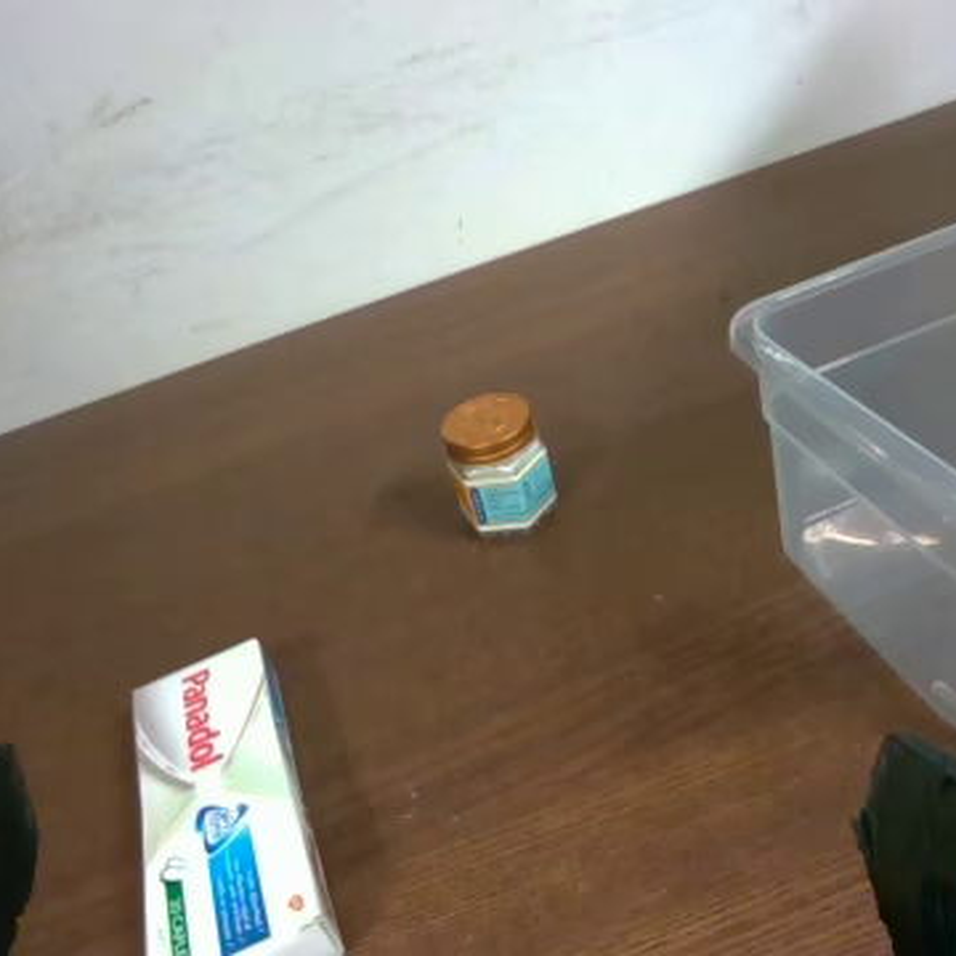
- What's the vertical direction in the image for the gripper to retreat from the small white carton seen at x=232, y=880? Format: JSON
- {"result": "up"}
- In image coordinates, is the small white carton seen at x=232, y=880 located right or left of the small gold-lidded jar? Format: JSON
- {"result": "left"}
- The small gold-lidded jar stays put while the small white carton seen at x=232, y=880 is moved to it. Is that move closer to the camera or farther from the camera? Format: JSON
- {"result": "farther"}
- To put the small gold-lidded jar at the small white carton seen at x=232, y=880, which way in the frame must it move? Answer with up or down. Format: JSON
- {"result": "down"}
